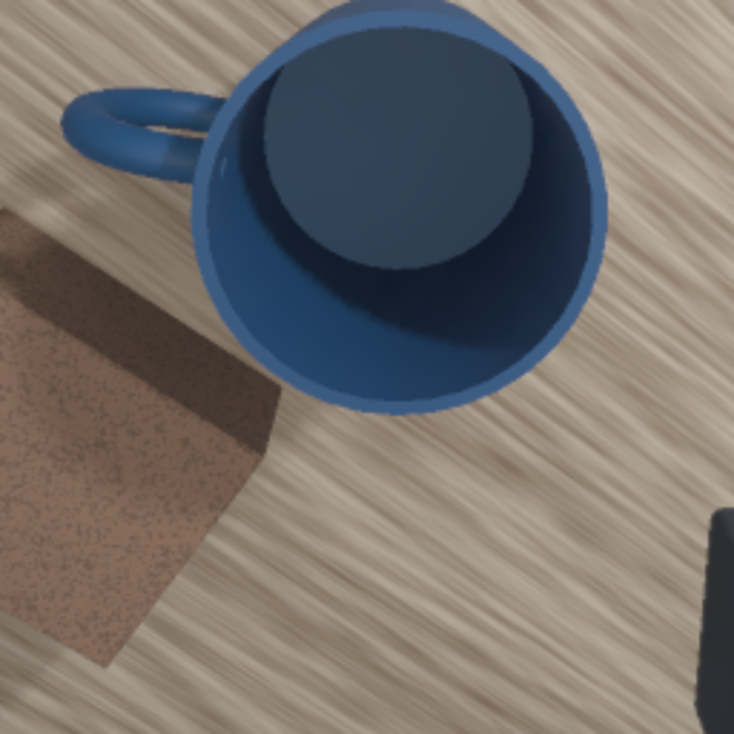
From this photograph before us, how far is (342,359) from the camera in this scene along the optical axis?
23.7 centimetres

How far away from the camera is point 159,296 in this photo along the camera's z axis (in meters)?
0.32

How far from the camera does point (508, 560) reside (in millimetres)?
348

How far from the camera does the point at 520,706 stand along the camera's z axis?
36.8 cm

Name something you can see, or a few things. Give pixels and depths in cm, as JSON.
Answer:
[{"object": "mug", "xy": [379, 202], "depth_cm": 30.2}, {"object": "box", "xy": [41, 434], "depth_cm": 28.2}]

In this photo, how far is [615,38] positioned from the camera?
287 millimetres
